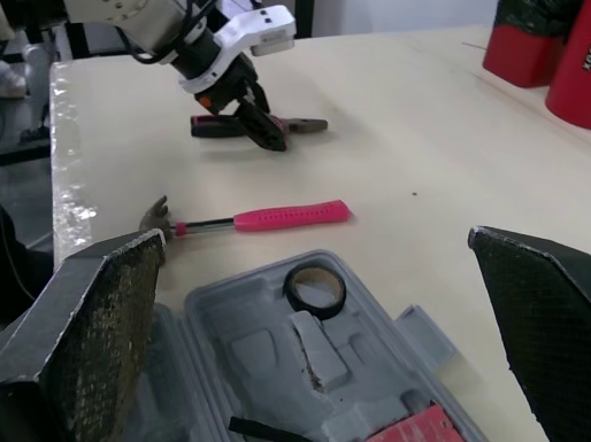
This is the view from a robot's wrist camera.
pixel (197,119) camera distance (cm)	49
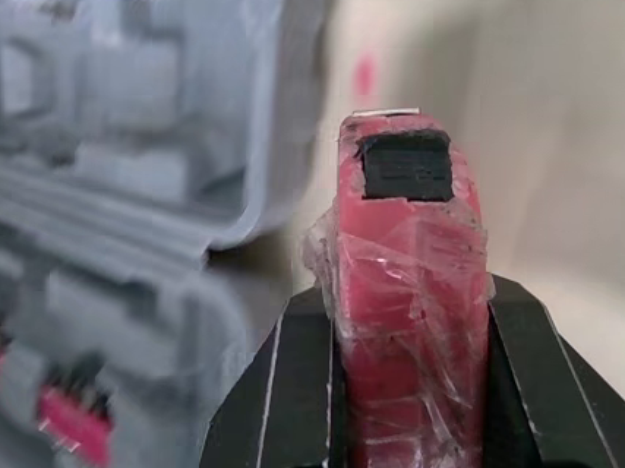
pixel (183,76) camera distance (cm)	16
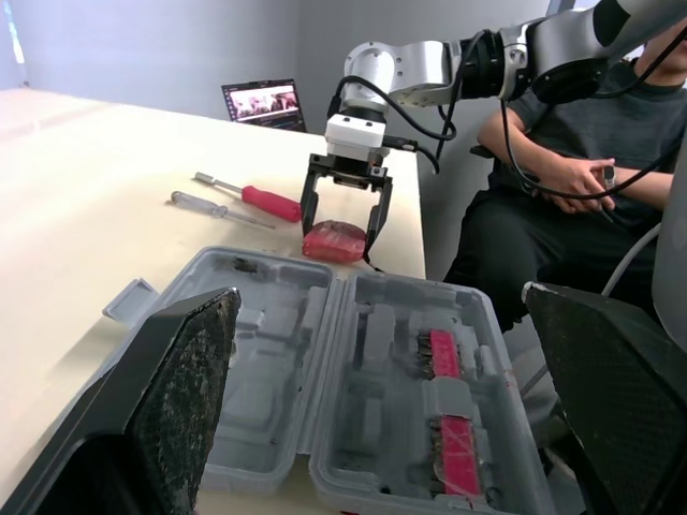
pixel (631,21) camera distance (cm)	32
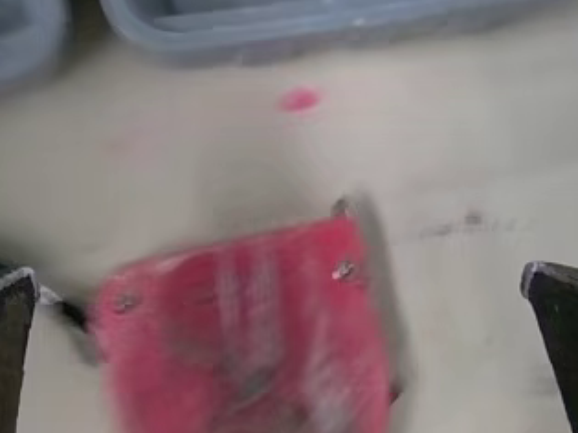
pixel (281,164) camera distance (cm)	17
